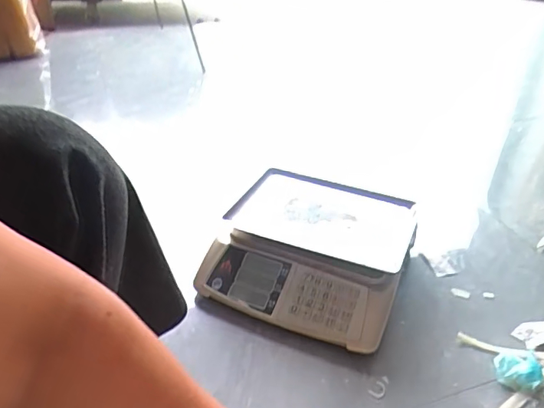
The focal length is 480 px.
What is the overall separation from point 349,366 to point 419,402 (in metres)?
0.112

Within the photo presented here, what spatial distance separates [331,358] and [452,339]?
21.5 cm

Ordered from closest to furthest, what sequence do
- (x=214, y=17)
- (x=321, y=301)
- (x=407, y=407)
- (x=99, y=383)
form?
(x=99, y=383) → (x=407, y=407) → (x=321, y=301) → (x=214, y=17)

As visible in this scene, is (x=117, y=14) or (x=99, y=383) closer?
(x=99, y=383)

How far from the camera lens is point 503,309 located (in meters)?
0.865

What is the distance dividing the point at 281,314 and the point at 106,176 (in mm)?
490

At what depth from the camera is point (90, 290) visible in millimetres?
310

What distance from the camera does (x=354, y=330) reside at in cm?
76.0

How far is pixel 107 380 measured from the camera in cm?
30.8

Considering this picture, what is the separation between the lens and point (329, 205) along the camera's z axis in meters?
0.974

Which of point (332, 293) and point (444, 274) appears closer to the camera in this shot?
point (332, 293)

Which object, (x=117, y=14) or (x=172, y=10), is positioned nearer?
(x=172, y=10)

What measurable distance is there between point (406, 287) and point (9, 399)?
2.411ft

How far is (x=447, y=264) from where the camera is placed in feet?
3.126

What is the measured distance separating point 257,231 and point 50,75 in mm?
1634

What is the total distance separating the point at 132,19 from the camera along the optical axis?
2508 millimetres

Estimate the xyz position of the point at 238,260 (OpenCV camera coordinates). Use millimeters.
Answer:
(-62, 104, 883)

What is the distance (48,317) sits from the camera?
27.5 centimetres

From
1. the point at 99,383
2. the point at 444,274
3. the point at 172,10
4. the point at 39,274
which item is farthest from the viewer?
the point at 172,10

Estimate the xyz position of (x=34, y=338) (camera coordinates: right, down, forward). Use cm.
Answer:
(-13.5, 7.7, 27.2)

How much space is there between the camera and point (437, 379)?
0.734 meters

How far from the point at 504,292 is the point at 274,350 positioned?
1.495 ft

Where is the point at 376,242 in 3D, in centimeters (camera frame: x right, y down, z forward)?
(19.4, 7.2, 88.6)
